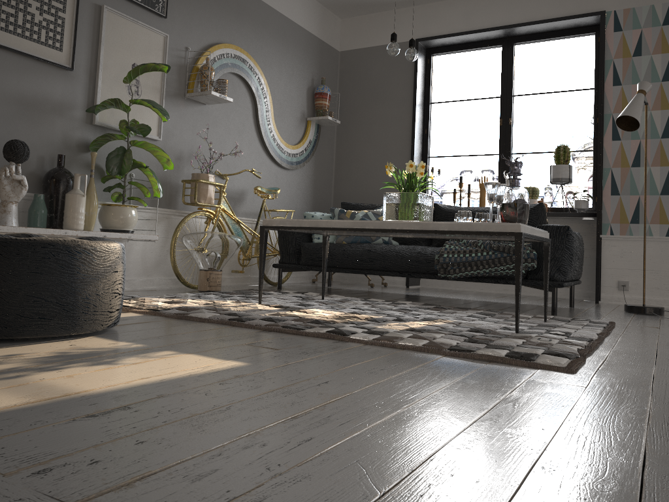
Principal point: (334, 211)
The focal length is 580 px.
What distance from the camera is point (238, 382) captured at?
4.81 ft

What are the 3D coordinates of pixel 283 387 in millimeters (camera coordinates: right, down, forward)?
(-126, 436, 1434)

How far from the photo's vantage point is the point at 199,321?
257 cm

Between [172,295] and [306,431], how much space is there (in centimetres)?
269

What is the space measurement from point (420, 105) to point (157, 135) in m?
2.99

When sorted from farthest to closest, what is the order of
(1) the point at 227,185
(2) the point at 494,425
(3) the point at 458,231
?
(1) the point at 227,185 > (3) the point at 458,231 > (2) the point at 494,425

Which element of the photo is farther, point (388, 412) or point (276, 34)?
point (276, 34)

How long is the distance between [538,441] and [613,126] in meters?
4.69

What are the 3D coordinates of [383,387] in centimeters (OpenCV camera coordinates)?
(13, 45, 149)

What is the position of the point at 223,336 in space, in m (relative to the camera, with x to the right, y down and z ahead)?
(-0.42, 0.47, 2.18)

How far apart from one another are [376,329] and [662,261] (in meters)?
3.54

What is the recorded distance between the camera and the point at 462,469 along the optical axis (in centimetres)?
94

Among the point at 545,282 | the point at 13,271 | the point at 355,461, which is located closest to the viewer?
the point at 355,461

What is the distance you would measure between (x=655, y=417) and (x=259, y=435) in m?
0.92

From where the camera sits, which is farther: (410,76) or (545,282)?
(410,76)

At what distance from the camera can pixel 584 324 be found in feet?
10.1

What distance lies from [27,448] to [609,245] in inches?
199

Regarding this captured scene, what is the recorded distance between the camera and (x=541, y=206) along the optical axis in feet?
14.5

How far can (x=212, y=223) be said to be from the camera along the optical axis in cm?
446

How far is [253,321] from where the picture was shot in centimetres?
252

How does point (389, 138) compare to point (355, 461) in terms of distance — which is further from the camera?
point (389, 138)

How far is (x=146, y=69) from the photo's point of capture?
149 inches

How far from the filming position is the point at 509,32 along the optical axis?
18.8ft
